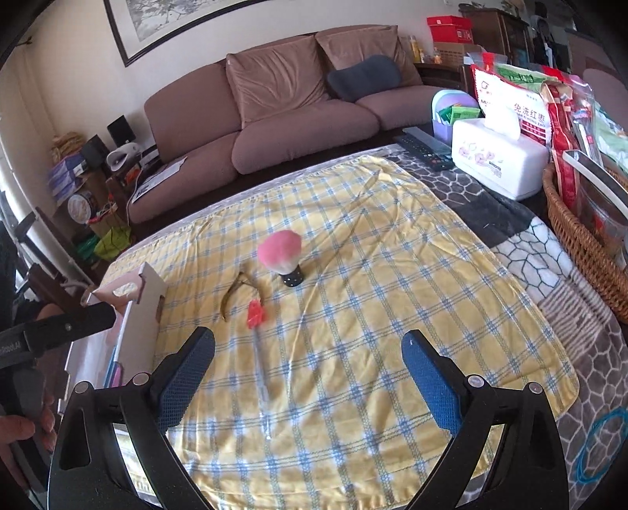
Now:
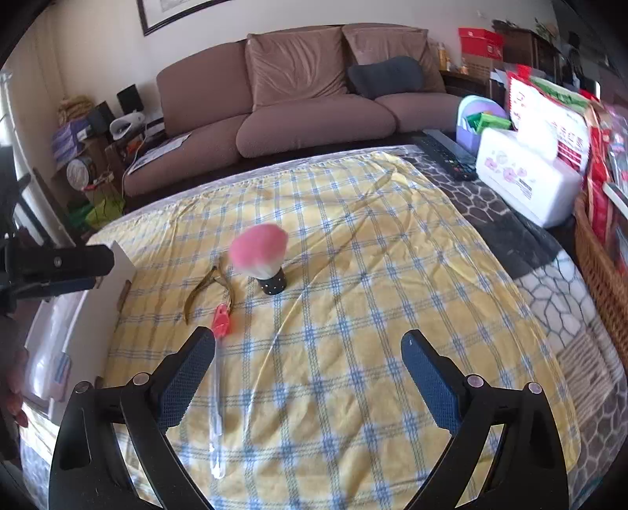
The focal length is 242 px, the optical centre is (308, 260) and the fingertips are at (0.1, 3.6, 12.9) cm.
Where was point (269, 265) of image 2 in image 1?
[290, 261]
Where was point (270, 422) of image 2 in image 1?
[307, 382]
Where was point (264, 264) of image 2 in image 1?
[286, 261]
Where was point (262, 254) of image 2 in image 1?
[284, 253]
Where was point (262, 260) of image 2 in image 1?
[284, 258]
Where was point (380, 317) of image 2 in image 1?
[382, 290]
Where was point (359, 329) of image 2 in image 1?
[366, 301]
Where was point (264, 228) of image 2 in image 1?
[282, 233]
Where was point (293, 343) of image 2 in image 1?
[316, 320]
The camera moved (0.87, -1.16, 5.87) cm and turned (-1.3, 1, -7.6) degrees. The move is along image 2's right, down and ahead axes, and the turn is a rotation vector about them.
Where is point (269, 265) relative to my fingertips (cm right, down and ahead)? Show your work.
In image 1: (290, 261)
Lens distortion: small
With the camera's turn undone = (290, 261) rotated by (1.3, -1, 7.6) degrees = (286, 253)
Parallax in x = 286 − 269 = 17 px
Pixels from centre = 286 − 308 = -22 px
Depth = (focal length × move right − pixels from centre × move ahead) / parallax = (242 × 0.87 − (-22) × 5.87) / 17 = (210.54 − (-129.14)) / 17 = 339.68 / 17 = 20.0 cm
Right of the camera = (x − centre x) × depth / focal length = (269 − 308) × 20.0 / 242 = -3.2 cm
Down from the camera = (y − centre y) × depth / focal length = (265 − 260) × 20.0 / 242 = 0.4 cm
Offset = (right, down, depth) − fingertips = (-3.2, 0.4, 20.0) − (0.1, 3.6, 12.9) = (-3.3, -3.2, 7.1) cm
Between the fingers? no
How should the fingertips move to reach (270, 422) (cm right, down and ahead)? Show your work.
In image 1: (307, 382)
Lens distortion: too large to triangulate
Depth ≈ 14.6 cm
Right of the camera ≈ -2.8 cm
Down from the camera ≈ 11.8 cm
Offset = (right, down, depth) − fingertips = (-2.8, 11.8, 14.6) − (0.1, 3.6, 12.9) = (-2.9, 8.2, 1.7) cm
Between the fingers? no
